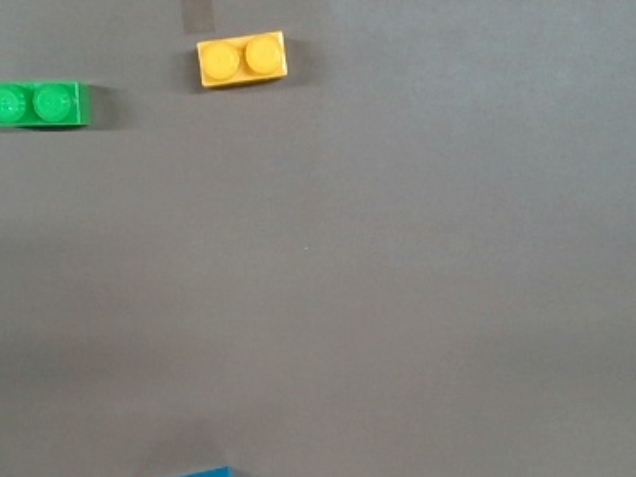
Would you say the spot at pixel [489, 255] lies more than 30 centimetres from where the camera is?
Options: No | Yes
Yes
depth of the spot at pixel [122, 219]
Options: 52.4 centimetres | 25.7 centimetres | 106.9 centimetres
52.4 centimetres
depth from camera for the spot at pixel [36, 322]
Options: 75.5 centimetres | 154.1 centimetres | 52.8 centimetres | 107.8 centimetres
52.8 centimetres
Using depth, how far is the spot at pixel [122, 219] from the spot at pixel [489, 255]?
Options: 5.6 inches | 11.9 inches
11.9 inches
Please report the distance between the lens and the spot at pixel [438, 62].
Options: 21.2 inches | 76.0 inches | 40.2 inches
21.2 inches
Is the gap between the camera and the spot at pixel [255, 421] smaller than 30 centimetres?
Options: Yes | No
No
